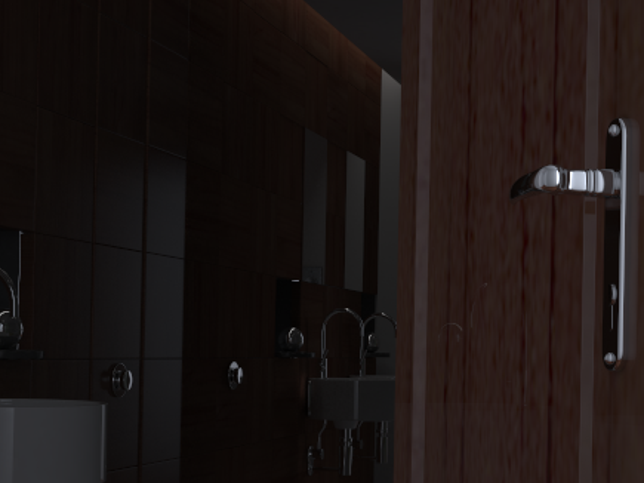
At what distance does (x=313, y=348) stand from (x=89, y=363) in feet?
2.50

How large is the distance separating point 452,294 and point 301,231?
10.1 ft

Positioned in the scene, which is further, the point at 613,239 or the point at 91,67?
the point at 91,67

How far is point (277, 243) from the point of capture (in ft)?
13.8

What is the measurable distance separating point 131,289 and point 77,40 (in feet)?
2.41

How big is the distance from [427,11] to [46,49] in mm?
2381

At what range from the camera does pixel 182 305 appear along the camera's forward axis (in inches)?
168

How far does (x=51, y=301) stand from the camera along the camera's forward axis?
11.4 feet

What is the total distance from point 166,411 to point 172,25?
119 cm

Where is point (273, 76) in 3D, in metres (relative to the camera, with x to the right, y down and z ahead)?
(-0.15, -0.52, 4.25)

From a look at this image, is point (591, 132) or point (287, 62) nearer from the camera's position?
point (591, 132)

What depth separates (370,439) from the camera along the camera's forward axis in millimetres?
4064

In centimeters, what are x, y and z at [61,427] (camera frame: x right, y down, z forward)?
(-52, 38, 271)

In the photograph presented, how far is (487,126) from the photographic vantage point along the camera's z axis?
1.02 meters

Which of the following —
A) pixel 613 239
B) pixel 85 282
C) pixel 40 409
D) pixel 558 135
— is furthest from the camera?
pixel 85 282

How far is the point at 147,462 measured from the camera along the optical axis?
400 centimetres

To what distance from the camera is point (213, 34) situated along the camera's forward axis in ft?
14.2

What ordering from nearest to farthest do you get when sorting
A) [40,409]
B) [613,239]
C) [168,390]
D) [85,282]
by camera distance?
[613,239] < [40,409] < [85,282] < [168,390]

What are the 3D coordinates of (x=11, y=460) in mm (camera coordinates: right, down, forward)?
(-609, 433, 2653)

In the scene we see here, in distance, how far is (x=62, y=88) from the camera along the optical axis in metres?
3.56

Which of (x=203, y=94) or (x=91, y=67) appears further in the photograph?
(x=203, y=94)

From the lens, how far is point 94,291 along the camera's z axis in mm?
3700

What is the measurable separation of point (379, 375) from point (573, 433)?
330 cm
